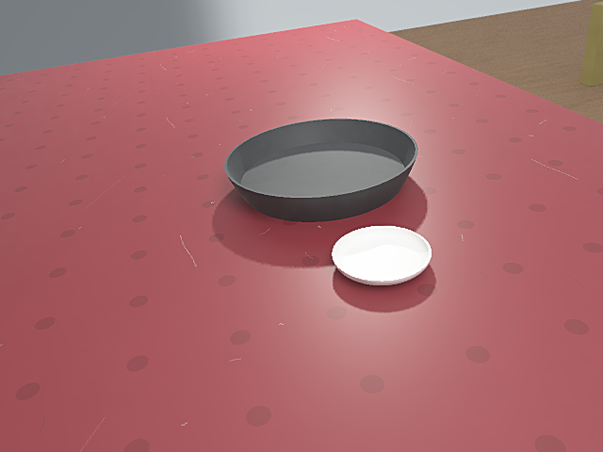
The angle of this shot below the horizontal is 31°.
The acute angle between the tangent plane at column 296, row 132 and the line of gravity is 22°.
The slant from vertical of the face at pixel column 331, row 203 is 22°.
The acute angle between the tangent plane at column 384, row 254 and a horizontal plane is 0°.
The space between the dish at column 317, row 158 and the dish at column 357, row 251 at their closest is 1 inch.
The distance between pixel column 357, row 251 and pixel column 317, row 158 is 5 inches.
